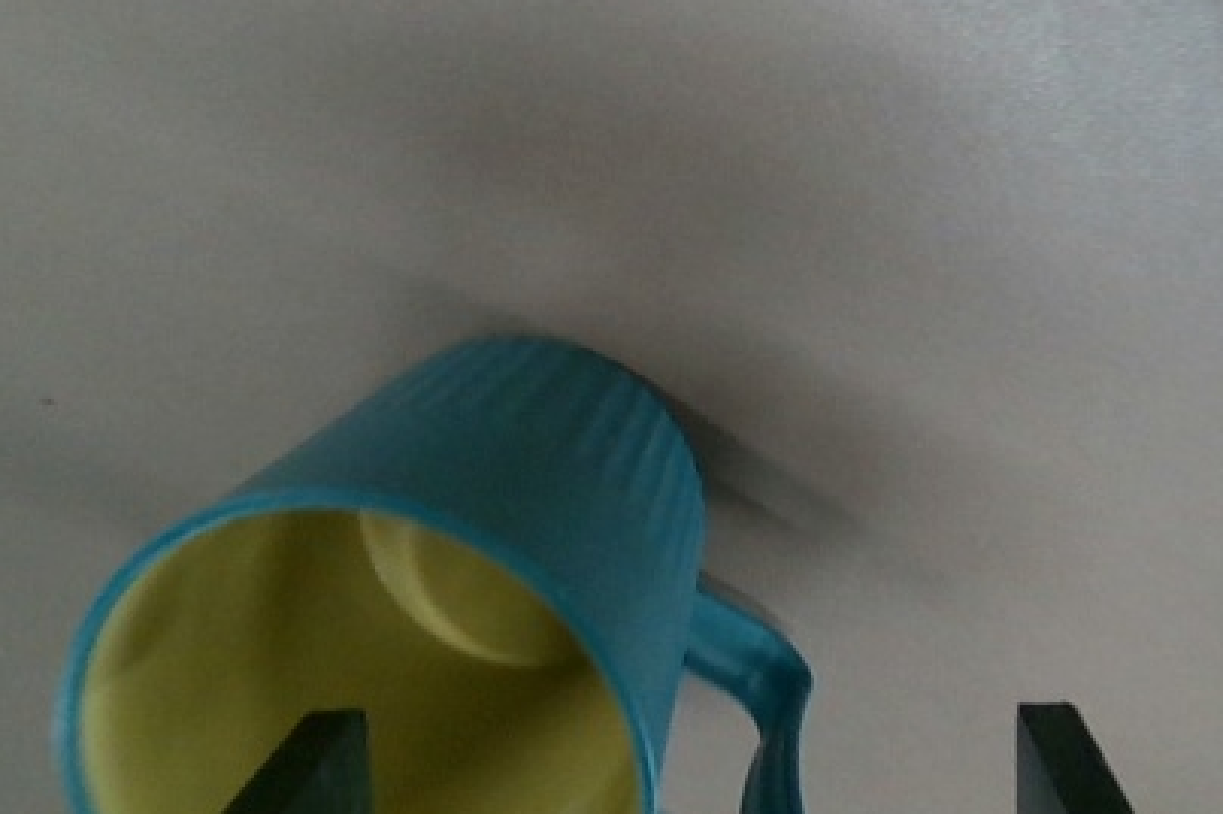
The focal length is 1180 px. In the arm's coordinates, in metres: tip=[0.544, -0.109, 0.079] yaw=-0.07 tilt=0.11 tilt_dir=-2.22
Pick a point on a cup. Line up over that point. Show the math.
Cup: pixel (525, 485)
Where the gripper would land: (698, 709)
Error right in the picture ≈ -0.025 m
Error up in the picture ≈ 0.031 m
Picture right, in the arm's axes = (cos(yaw), sin(yaw)) = (cos(-0.07), sin(-0.07)) = (0.998, -0.070)
Picture up, in the arm's axes = (-sin(yaw), cos(yaw)) = (0.070, 0.998)
Move = error right × picture right + error up × picture up = -0.025 × (0.998, -0.070) + 0.031 × (0.070, 0.998) = (-0.023, 0.033) m
Target = tip + move = (0.544, -0.109) + (-0.023, 0.033) = (0.521, -0.076) m
Length of the move = √((-0.023)² + 0.033²) = 0.040 m
Lined up to begin with (within 0.02 m)? 0.040 ≥ 0.02, so no
